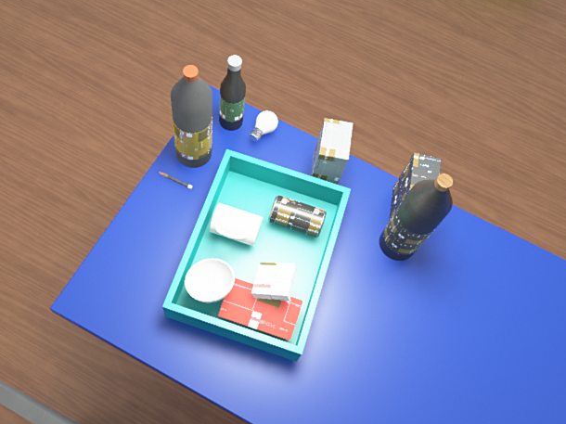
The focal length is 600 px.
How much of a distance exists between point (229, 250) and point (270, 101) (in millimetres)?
1347

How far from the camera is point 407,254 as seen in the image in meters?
1.381

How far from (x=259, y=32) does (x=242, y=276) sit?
169.1cm

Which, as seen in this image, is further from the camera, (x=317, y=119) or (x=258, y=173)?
(x=317, y=119)

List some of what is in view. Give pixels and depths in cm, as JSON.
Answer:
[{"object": "bowl", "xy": [210, 280], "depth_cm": 128.7}, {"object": "box", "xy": [261, 311], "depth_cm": 126.9}, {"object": "can", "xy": [297, 215], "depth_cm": 136.0}]

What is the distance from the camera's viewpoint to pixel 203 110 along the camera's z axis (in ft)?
4.130

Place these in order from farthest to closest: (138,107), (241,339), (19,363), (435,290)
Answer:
(138,107) > (19,363) > (435,290) > (241,339)

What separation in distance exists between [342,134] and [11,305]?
4.660 ft

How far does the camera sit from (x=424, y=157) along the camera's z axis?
4.413 feet

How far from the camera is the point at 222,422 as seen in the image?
6.615 feet

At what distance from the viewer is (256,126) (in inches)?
58.43

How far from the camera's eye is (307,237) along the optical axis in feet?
4.625

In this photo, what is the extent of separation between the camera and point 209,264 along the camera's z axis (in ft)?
4.234

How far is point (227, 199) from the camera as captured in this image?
4.685 ft

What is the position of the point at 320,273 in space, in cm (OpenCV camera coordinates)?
(8.0, 13.1, 129.8)

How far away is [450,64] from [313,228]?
5.687 feet

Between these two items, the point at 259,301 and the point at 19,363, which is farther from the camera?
the point at 19,363

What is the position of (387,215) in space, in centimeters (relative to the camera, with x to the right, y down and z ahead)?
(24.9, 0.9, 146.1)
